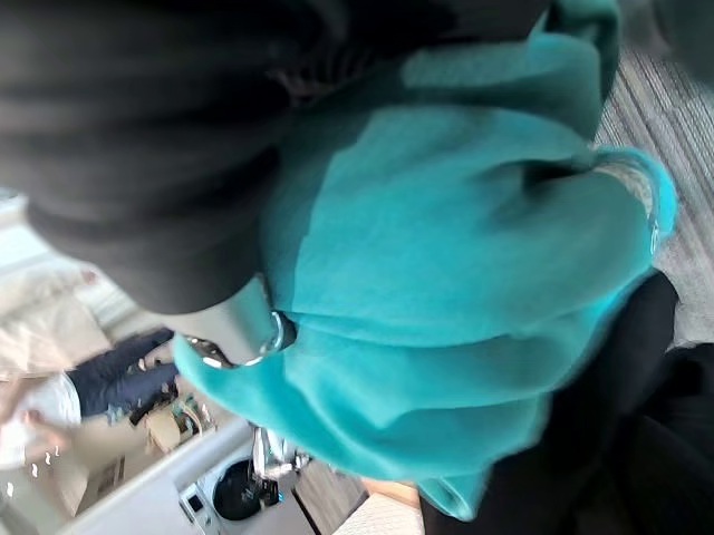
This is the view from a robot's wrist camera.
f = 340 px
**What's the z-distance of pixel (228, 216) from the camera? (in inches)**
About 3 in

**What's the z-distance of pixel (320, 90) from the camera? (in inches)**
About 4 in

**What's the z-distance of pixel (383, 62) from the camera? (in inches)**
About 4 in

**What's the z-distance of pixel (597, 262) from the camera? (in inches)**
About 4 in

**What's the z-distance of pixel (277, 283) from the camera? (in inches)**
About 4 in

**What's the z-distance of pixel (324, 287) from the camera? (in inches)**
About 4 in

